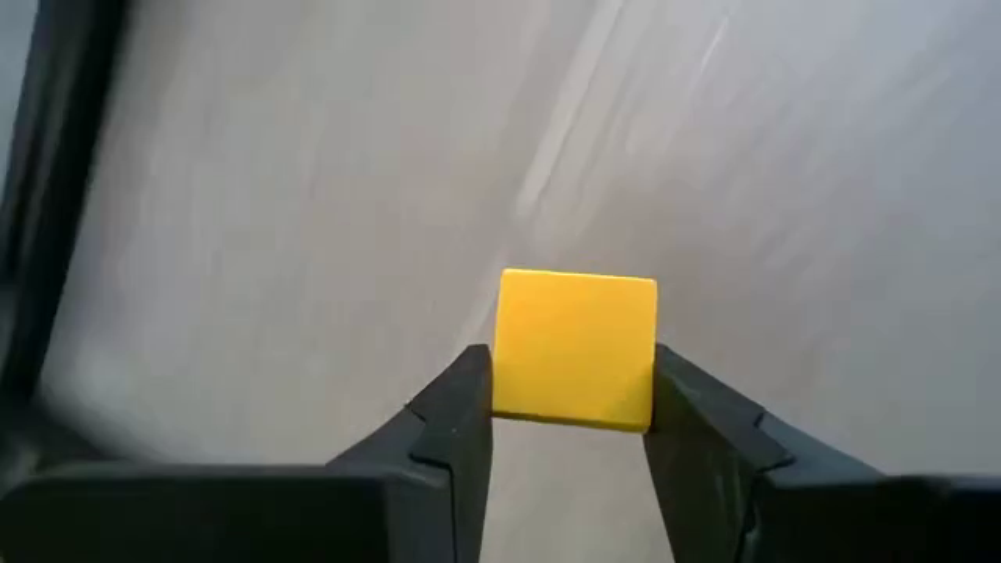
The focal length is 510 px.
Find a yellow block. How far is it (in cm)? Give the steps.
Location: (574, 335)
Edge pixels: (495, 344), (653, 355)
Size in the image = √((653 - 495)² + (355 - 344)²) = 158 px
Physical size ≈ 2.8 cm
Distance from the camera = focal length × physical size / size in the image = 510 × 2.8 / 158 = 9.0 cm
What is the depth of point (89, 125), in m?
0.219
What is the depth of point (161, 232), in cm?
22.2
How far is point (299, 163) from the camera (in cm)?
20.0
